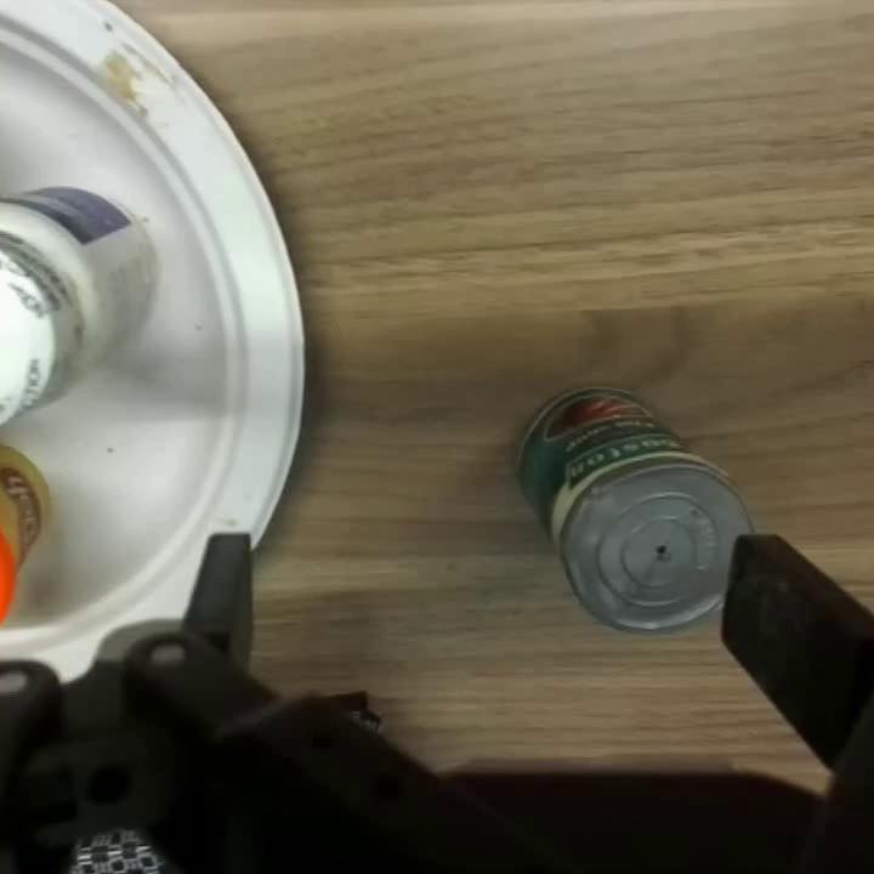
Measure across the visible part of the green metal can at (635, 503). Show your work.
Real span: about 3.9 cm
Edge pixels: (556, 545), (710, 464)
Span in pixels = sqrt((710 - 556)^2 + (545 - 464)^2) = 174 px
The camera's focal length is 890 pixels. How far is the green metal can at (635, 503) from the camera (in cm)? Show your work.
Depth = focal length * real span / span in pixels = 890 * 3.9 / 174 = 19.9 cm
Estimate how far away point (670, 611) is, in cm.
21.3
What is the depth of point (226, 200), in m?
0.23
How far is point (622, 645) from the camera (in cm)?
29.1
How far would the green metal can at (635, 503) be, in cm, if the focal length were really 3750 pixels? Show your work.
Depth = focal length * real span / span in pixels = 3750 * 3.9 / 174 = 84.1 cm
